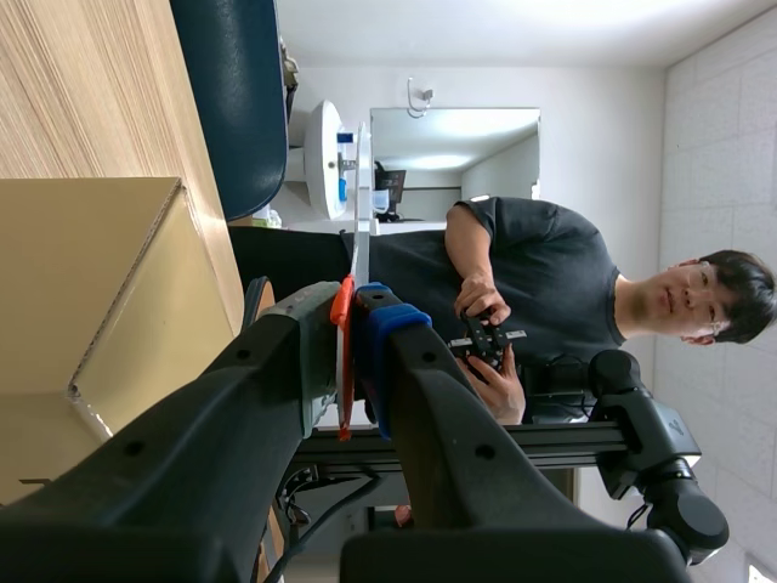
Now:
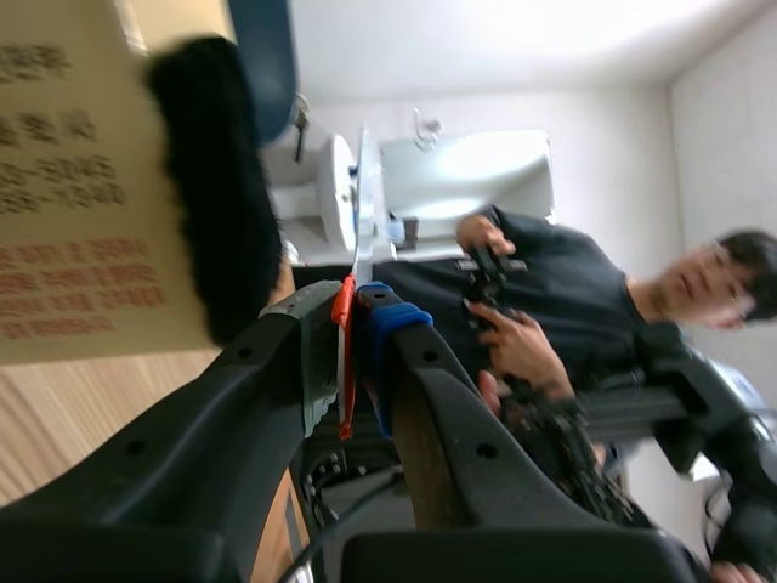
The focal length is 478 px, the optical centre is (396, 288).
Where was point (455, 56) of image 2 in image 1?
[453, 27]
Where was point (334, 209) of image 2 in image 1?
[320, 178]
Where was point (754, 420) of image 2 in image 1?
[679, 461]
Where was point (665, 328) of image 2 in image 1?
[621, 360]
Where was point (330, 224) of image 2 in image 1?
[315, 192]
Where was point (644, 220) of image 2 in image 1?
[625, 206]
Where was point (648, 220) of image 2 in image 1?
[630, 207]
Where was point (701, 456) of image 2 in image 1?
[631, 486]
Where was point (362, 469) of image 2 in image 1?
[332, 479]
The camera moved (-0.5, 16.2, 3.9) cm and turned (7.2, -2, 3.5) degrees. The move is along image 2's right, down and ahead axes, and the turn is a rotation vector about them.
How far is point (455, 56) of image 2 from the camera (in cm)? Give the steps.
In image 1: (453, 27)
Lens distortion: small
Corrected for the turn = (453, 27) rotated by (-7.2, 2, -3.5) degrees = (453, 96)
Shift in y = 96 - 56 = 40 px
Pixels from centre = 96 - 288 = -192 px
Depth = (focal length * move down - pixels from centre * move ahead) / shift = (478 * 16.2 - (-192) * 3.9) / 40 = (7743.6 - (-748.8)) / 40 = 8492.4 / 40 = 212.3 cm
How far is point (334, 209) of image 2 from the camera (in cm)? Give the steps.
In image 1: (320, 178)
Lens distortion: small
Corrected for the turn = (320, 178) rotated by (-7.2, 2, -3.5) degrees = (334, 244)
Shift in y = 244 - 209 = 35 px
Pixels from centre = 244 - 288 = -44 px
Depth = (focal length * move down - pixels from centre * move ahead) / shift = (478 * 16.2 - (-44) * 3.9) / 35 = (7743.6 - (-171.6)) / 35 = 7915.2 / 35 = 226.1 cm
